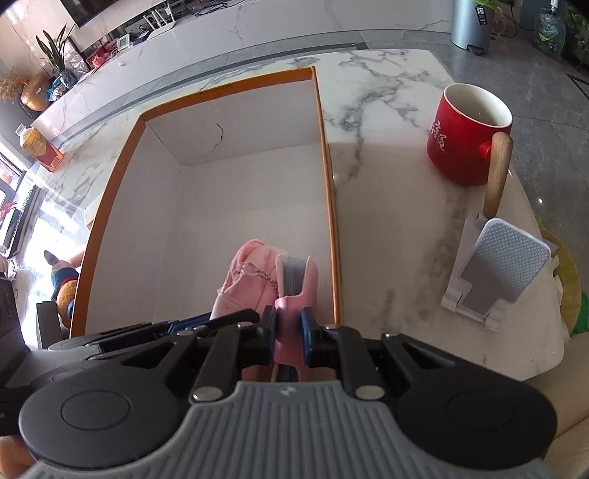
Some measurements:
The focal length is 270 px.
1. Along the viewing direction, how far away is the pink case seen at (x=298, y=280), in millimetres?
145
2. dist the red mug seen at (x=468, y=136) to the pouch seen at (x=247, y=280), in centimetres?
23.8
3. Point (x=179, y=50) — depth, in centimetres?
128.2
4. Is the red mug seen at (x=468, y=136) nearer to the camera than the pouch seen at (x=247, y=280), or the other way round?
pouch
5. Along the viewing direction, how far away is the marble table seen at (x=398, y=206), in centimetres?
27.8
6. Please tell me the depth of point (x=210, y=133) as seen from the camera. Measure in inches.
12.4
